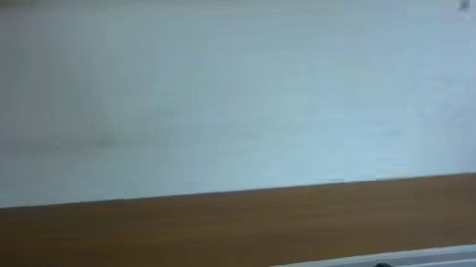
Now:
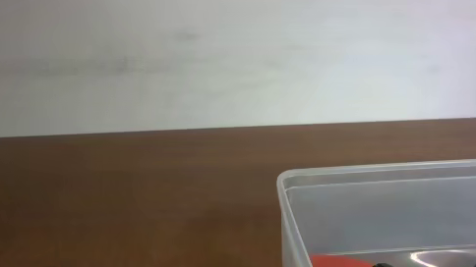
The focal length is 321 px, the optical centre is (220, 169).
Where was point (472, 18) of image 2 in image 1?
[422, 91]
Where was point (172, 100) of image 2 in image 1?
[156, 169]
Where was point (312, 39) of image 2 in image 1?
[283, 113]
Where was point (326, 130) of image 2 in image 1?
[301, 192]
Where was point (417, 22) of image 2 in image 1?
[376, 96]
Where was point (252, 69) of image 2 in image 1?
[230, 140]
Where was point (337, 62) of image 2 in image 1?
[308, 131]
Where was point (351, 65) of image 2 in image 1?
[320, 133]
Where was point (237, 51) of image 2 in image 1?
[216, 125]
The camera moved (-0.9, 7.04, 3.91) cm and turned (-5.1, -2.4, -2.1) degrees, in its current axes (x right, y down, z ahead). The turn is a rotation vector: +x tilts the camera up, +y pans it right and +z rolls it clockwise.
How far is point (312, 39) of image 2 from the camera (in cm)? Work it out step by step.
Match in image 1: (283, 113)
Lens distortion: small
Corrected for the turn = (283, 113) rotated by (5.1, 2.4, 2.1) degrees = (301, 85)
Parallax in y = 85 - 39 = 46 px
Pixels from centre = 85 - 169 = -84 px
Depth = (focal length × move down - pixels from centre × move ahead) / parallax = (321 × 7.04 - (-84) × 3.91) / 46 = (2259.84 - (-328.44)) / 46 = 2588.28 / 46 = 56.3 cm
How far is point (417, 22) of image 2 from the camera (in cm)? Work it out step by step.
Match in image 1: (376, 96)
Lens distortion: small
Corrected for the turn = (376, 96) rotated by (5.1, 2.4, 2.1) degrees = (400, 70)
Parallax in y = 70 - 22 = 48 px
Pixels from centre = 70 - 169 = -99 px
Depth = (focal length × move down - pixels from centre × move ahead) / parallax = (321 × 7.04 - (-99) × 3.91) / 48 = (2259.84 - (-387.09)) / 48 = 2646.93 / 48 = 55.1 cm
